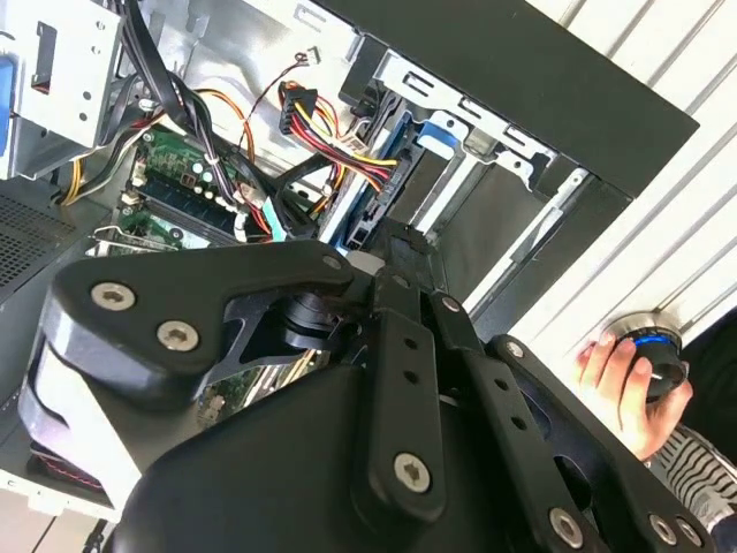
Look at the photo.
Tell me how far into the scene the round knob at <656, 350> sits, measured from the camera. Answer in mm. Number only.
416
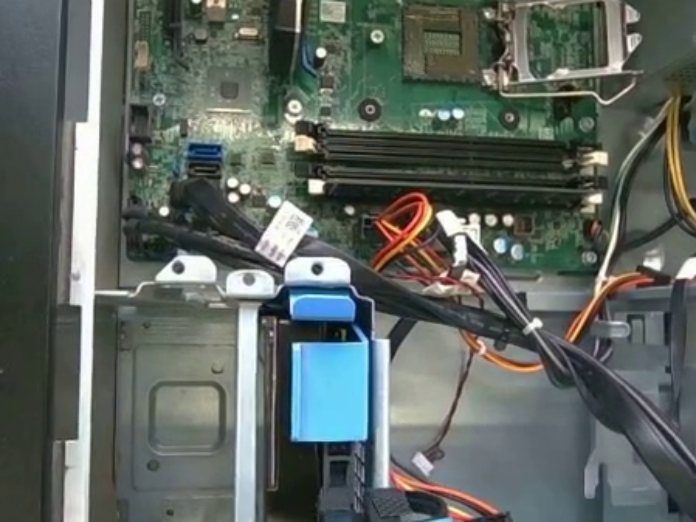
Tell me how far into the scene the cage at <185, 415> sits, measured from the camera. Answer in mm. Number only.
302
